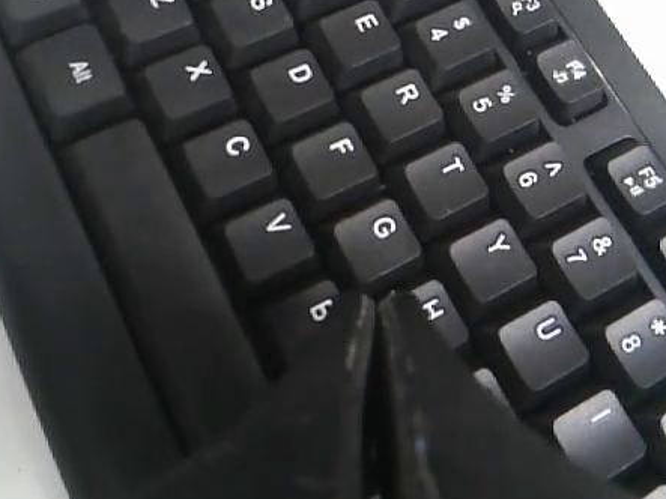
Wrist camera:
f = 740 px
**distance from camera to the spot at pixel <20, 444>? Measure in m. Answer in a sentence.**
The spot at pixel <20, 444> appears at a camera distance of 0.151 m.

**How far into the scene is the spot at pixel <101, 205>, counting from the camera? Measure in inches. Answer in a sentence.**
From where the picture was taken, the spot at pixel <101, 205> is about 5.7 in away.

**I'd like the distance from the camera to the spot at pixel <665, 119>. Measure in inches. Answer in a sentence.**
The range from the camera to the spot at pixel <665, 119> is 6.3 in.

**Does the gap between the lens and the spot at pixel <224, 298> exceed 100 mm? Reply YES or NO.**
YES

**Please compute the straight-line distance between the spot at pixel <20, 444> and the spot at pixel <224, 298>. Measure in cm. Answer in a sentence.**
The distance of the spot at pixel <20, 444> from the spot at pixel <224, 298> is about 4.9 cm.

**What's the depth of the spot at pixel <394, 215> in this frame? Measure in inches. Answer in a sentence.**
The camera sees the spot at pixel <394, 215> at a depth of 5.8 in.

